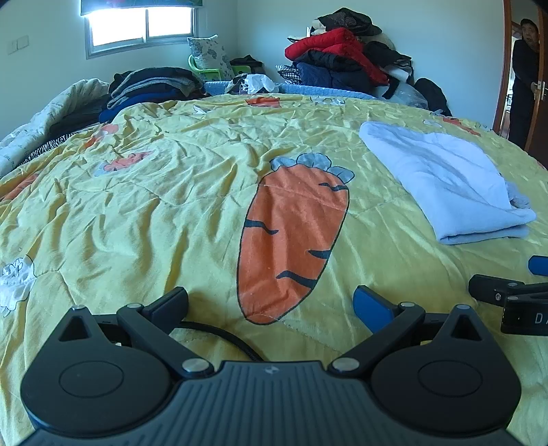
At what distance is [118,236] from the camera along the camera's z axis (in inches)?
7.36

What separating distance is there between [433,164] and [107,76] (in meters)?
2.192

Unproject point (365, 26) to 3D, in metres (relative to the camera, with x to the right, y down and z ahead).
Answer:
(0.641, -1.360, 1.245)

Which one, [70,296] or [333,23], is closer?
[70,296]

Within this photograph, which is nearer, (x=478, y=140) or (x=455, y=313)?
(x=455, y=313)

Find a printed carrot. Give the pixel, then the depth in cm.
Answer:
(294, 236), 19.1 cm

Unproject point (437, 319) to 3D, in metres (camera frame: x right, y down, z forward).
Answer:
(0.064, 0.035, 0.079)

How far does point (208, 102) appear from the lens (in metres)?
0.585

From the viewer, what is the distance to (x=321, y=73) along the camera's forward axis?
4.403 ft

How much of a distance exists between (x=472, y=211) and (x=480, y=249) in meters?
0.035

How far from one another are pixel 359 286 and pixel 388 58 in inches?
72.34

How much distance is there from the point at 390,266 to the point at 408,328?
0.337ft

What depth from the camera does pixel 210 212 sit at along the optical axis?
21.5 centimetres

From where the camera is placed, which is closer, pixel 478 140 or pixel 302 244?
pixel 302 244

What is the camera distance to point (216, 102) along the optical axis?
23.18 inches

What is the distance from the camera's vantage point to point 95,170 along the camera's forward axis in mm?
295

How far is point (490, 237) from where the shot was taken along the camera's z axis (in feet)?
0.584

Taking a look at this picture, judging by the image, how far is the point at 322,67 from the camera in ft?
4.412
